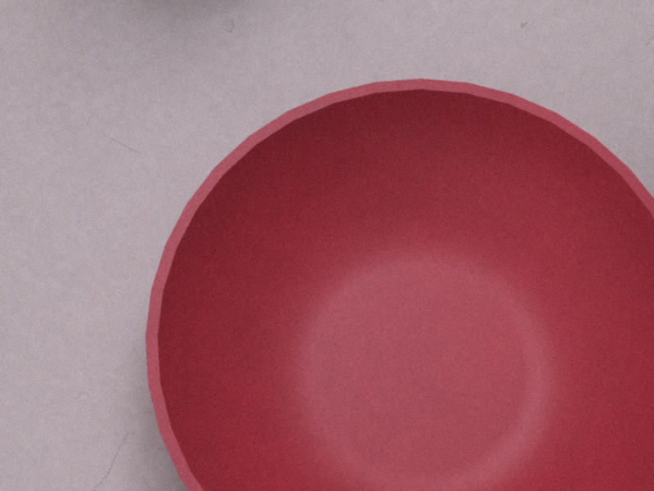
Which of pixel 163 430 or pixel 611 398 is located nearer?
pixel 163 430

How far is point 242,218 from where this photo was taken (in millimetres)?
433

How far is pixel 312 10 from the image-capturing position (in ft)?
1.562

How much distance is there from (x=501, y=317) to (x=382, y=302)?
0.032 m

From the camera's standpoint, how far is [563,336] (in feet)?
1.449

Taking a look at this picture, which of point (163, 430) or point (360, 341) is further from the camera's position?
point (360, 341)

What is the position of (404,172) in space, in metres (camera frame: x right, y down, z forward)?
(0.021, -0.020, 0.446)

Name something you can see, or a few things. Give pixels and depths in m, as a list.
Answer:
- bowl [409, 303]: 0.446 m

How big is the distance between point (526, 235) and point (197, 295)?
0.091m

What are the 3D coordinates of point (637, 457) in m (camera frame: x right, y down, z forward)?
(0.078, 0.053, 0.413)

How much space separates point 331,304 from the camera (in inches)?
17.54

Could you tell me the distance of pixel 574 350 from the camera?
1.441ft

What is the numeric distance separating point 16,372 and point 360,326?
0.093m

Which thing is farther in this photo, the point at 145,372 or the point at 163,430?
the point at 145,372

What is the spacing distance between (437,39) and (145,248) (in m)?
0.103

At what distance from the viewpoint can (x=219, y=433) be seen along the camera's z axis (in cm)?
41.9

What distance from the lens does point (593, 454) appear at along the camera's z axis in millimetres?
424

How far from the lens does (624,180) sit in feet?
1.387
